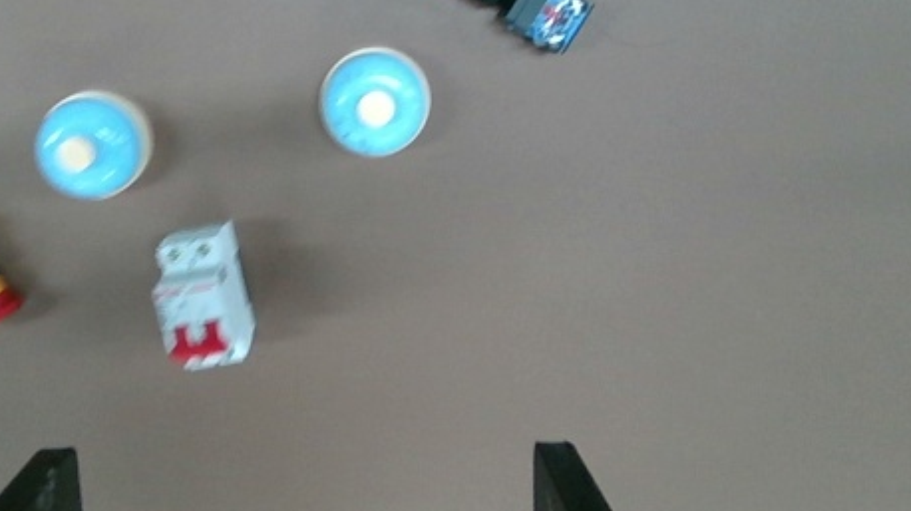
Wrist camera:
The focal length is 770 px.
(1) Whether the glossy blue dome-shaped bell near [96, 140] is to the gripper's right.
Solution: no
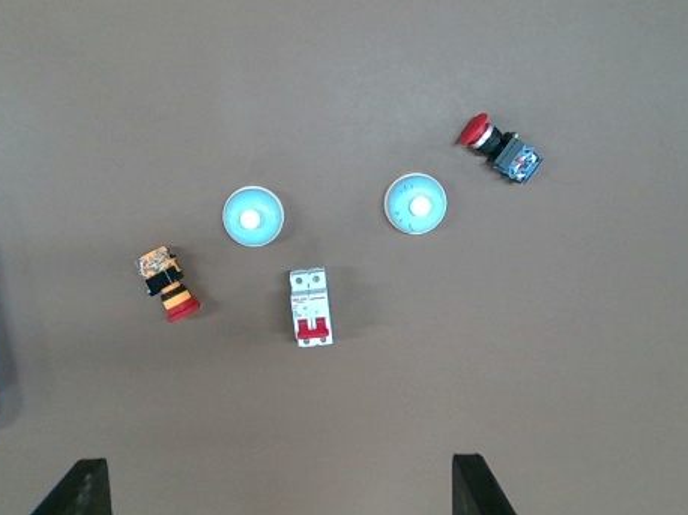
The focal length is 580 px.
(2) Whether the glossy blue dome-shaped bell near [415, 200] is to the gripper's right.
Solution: yes
